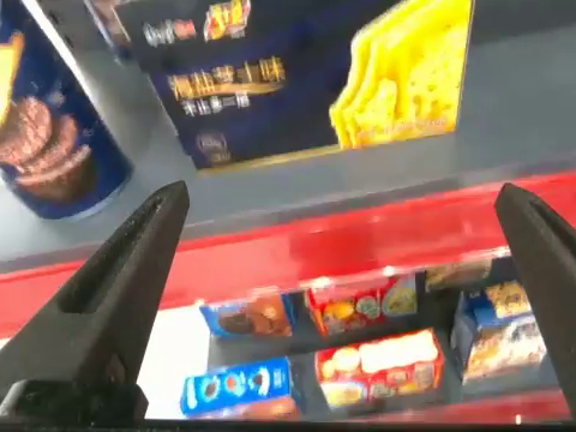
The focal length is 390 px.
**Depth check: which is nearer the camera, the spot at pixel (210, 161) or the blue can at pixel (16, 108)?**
The blue can at pixel (16, 108).

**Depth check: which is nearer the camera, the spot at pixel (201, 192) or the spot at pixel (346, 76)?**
The spot at pixel (346, 76).

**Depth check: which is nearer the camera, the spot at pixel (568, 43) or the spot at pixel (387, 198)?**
The spot at pixel (387, 198).

